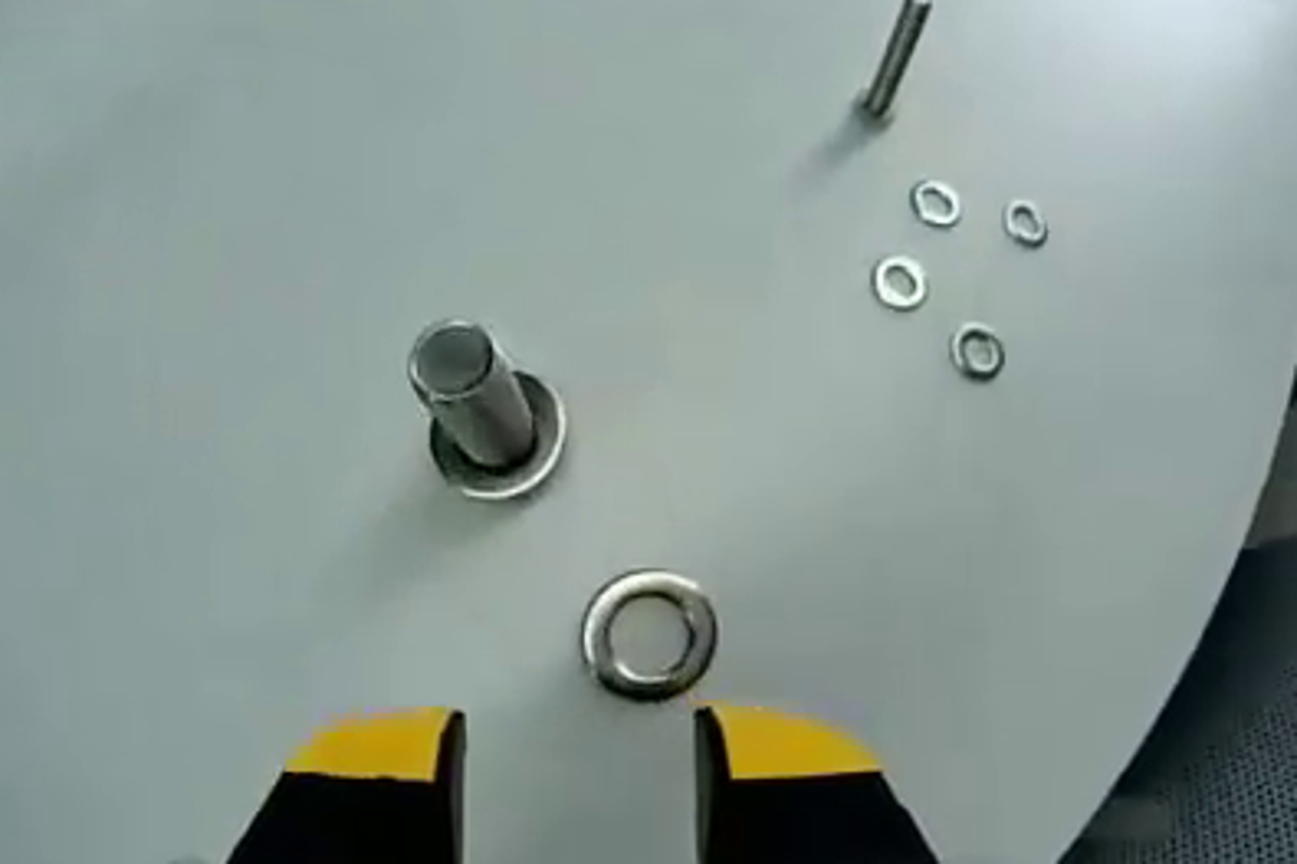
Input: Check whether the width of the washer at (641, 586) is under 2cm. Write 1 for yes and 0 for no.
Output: 0
